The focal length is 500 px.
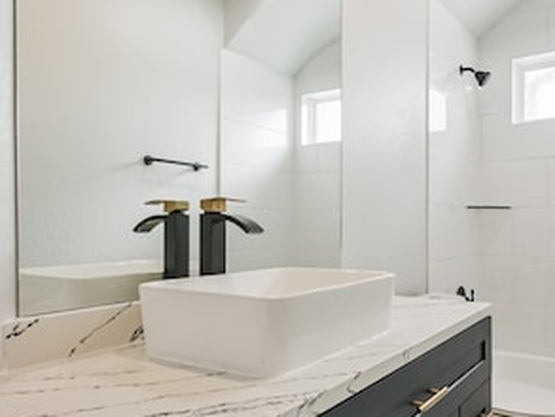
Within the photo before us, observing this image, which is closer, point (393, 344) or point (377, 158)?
point (393, 344)

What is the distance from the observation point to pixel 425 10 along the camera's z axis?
2393 millimetres

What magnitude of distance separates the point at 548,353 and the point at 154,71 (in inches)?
99.9

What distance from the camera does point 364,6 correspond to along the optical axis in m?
1.94

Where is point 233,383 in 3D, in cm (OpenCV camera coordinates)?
(-6, 29, 83)

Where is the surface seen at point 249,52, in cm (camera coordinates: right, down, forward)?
(-7, -46, 152)

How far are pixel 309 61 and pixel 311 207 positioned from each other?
0.50 meters

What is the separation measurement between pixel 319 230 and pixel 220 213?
49 cm

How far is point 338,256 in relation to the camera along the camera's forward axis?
1.74 metres

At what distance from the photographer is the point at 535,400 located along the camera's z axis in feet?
6.03

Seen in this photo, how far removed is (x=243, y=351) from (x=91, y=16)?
798 millimetres

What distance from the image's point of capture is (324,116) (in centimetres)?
173

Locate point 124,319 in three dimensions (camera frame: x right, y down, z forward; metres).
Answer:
(-0.32, 0.24, 1.15)

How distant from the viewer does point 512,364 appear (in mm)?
2610

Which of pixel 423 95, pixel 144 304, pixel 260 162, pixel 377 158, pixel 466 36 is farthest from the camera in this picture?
pixel 466 36

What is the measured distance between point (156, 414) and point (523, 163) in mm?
2629

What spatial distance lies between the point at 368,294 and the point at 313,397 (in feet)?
1.23

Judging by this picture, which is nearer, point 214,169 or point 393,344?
point 393,344

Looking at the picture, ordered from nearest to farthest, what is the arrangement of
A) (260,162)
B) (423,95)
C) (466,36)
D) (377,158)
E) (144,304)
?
(144,304) → (260,162) → (377,158) → (423,95) → (466,36)

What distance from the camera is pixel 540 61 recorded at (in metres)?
2.74

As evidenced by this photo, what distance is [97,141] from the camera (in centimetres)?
117

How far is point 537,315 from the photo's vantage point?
2.65m
